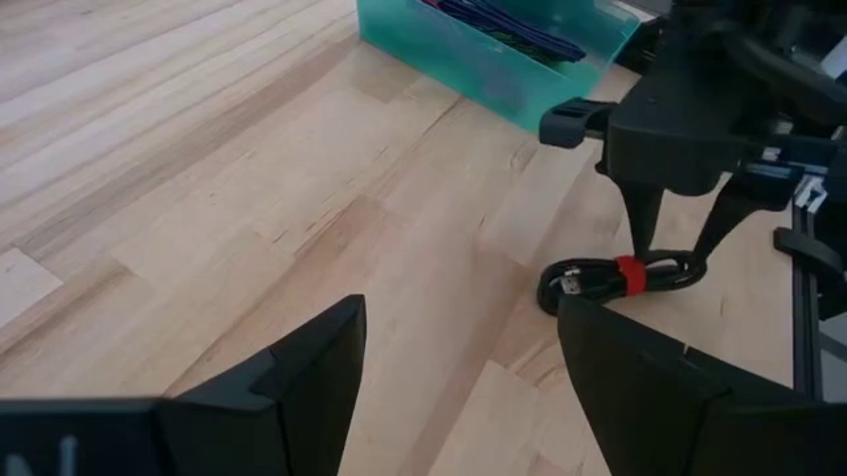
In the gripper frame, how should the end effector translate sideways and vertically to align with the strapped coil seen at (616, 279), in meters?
0.121 m to the right, then 0.071 m down

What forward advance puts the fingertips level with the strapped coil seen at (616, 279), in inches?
approximately 6.9 in

